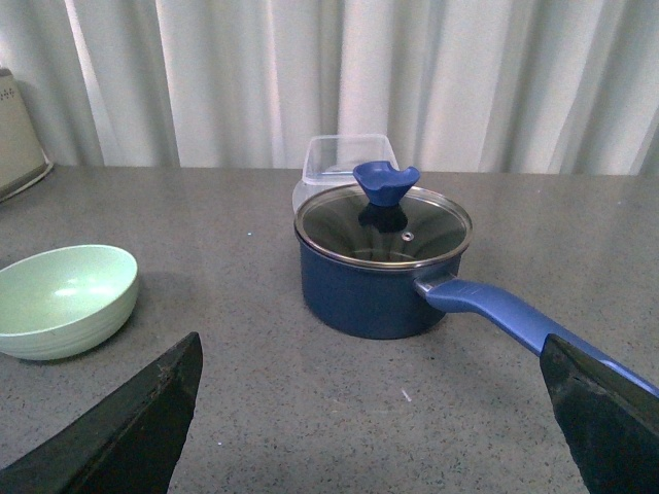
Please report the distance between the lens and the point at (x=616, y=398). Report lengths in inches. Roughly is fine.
Around 3 in.
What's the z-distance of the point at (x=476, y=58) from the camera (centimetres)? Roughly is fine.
Around 65 cm.
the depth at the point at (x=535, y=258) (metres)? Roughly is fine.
Around 0.50 m.
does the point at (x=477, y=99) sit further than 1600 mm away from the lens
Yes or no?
No.
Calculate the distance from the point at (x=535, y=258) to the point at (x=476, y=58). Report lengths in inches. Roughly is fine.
Around 14 in.
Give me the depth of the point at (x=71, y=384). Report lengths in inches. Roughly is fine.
Around 13 in.
